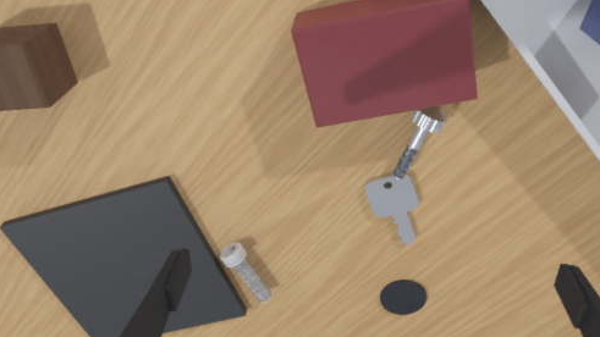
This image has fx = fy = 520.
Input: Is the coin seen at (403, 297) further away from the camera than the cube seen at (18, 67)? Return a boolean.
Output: True
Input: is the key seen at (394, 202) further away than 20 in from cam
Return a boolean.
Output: False
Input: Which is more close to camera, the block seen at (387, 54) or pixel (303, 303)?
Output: The block seen at (387, 54)
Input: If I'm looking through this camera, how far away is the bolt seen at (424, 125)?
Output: ~21.3 cm
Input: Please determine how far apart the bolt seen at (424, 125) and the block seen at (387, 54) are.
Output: ~4.1 cm
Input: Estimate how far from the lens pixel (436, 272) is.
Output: ~27.6 cm
